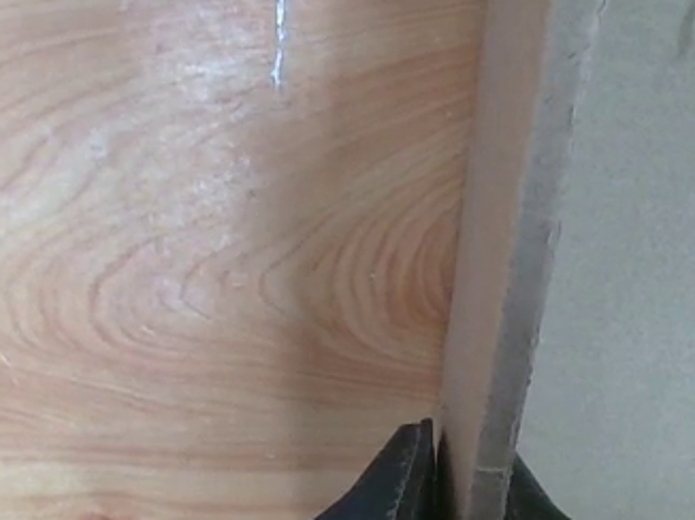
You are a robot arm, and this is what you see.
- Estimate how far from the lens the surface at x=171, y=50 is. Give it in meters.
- approximately 0.139 m
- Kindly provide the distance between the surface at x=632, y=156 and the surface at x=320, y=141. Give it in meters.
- approximately 0.052 m
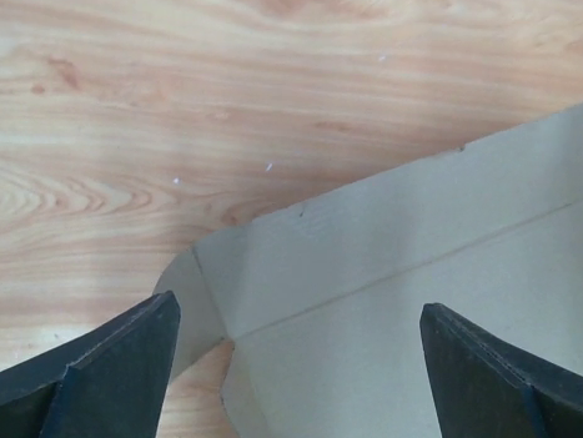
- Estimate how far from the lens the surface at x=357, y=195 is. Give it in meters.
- approximately 0.273 m
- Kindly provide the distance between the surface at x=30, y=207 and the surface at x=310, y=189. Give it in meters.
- approximately 0.182 m
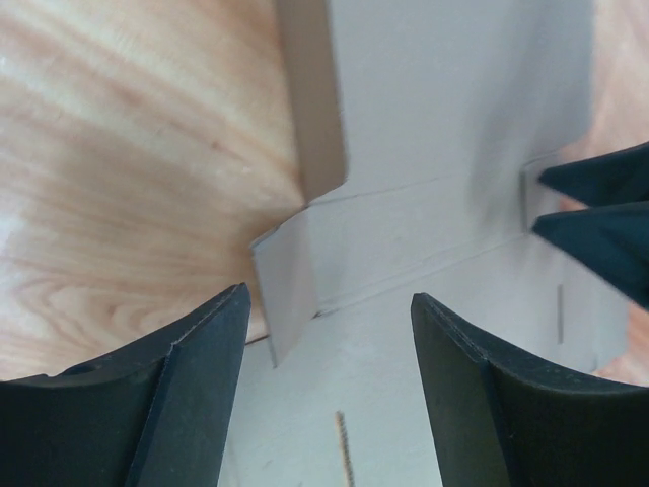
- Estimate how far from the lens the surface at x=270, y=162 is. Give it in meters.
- approximately 0.191 m
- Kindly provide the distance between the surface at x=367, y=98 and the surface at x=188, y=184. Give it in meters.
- approximately 0.110 m
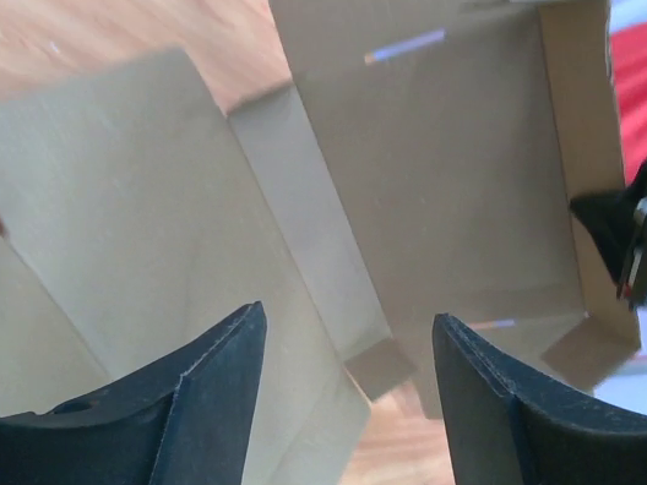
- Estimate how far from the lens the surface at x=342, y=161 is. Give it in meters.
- approximately 0.394 m
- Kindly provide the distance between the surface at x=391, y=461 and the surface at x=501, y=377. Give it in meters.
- approximately 0.454 m
